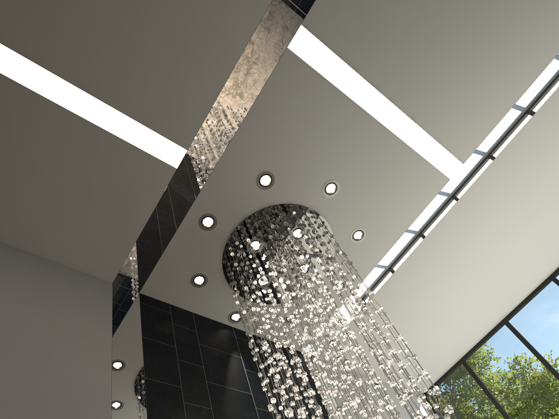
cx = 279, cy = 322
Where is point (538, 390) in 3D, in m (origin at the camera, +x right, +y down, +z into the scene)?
(3.48, 0.91, 6.33)

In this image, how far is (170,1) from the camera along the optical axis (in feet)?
11.6

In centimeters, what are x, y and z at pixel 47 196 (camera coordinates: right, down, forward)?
(-208, -113, 422)

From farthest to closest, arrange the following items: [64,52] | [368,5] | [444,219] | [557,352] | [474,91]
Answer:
1. [557,352]
2. [444,219]
3. [474,91]
4. [368,5]
5. [64,52]

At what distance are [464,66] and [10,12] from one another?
383 cm

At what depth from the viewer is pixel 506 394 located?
262 inches

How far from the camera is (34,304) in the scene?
13.2 feet

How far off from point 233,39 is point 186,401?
308 centimetres

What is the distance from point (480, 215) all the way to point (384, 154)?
1.63m

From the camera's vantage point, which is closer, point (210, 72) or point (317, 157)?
point (210, 72)

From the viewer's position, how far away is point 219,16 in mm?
3689

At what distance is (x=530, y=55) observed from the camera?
14.9 ft

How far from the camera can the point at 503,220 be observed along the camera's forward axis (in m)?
5.79

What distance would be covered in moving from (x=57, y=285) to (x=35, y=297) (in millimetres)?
323

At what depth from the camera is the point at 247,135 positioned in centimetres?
433

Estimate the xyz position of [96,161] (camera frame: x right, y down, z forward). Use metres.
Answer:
(-1.61, -1.41, 4.14)

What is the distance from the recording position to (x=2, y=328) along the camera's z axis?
3.63 metres

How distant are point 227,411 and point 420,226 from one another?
3.09m

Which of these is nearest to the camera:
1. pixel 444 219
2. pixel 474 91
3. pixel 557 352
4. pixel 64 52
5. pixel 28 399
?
pixel 28 399

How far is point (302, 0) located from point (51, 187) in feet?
8.66

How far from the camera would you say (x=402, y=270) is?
232 inches

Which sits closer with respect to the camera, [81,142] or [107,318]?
[81,142]

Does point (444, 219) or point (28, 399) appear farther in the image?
point (444, 219)
